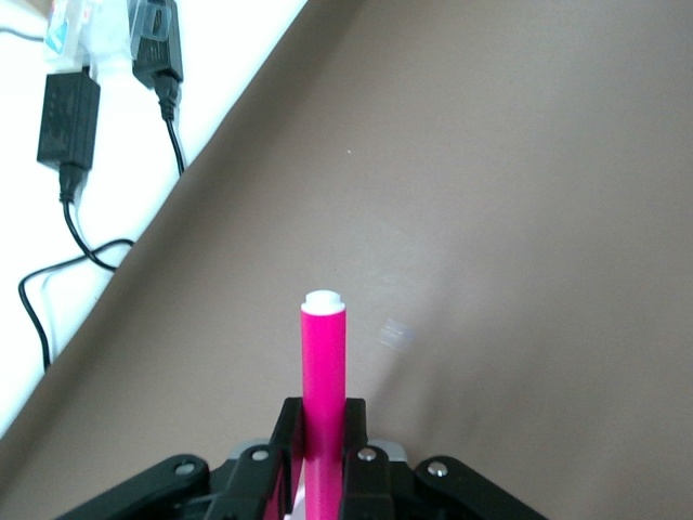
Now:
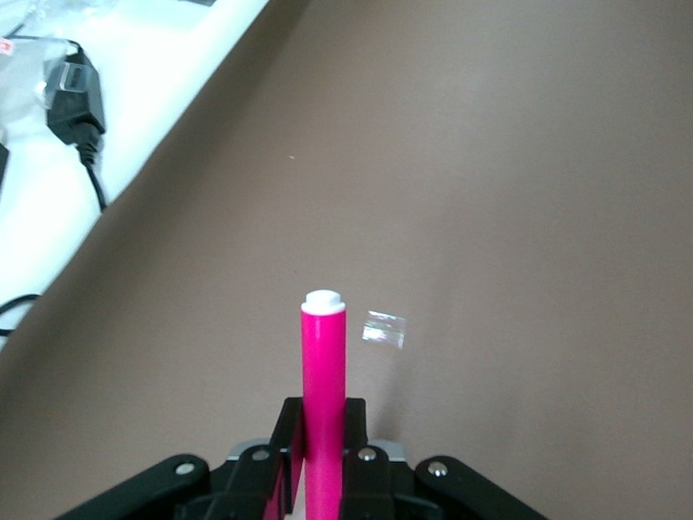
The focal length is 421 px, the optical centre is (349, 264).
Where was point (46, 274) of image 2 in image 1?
[136, 223]
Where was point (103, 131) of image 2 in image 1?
[180, 80]
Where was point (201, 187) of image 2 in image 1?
[265, 165]
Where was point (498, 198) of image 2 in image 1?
[526, 236]
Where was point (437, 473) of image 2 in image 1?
on the gripper
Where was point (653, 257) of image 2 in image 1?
[641, 325]
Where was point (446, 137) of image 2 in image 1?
[498, 157]
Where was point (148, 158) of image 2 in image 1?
[221, 122]
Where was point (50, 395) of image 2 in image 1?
[143, 325]
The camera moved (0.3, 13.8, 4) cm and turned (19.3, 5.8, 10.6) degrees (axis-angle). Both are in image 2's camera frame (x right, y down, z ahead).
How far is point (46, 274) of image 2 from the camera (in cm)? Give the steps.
In image 1: (136, 223)
Lens distortion: small
Corrected for the turn = (136, 223) rotated by (-19.3, -5.8, -10.6) degrees = (78, 417)
Disparity in y = 417 - 274 = 143 px
Pixels from centre = 417 - 264 = 153 px
Depth = (focal length * move down - pixels from centre * move ahead) / disparity = (421 * 13.8 - 153 * 4) / 143 = (5809.8 - 612) / 143 = 5197.8 / 143 = 36.3 cm
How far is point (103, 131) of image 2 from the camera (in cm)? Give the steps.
In image 1: (180, 80)
Lens distortion: small
Corrected for the turn = (180, 80) rotated by (-19.3, -5.8, -10.6) degrees = (125, 263)
Disparity in y = 263 - 131 = 132 px
Pixels from centre = 263 - 264 = -1 px
Depth = (focal length * move down - pixels from centre * move ahead) / disparity = (421 * 13.8 - (-1) * 4) / 132 = (5809.8 - (-4)) / 132 = 5813.8 / 132 = 44.0 cm
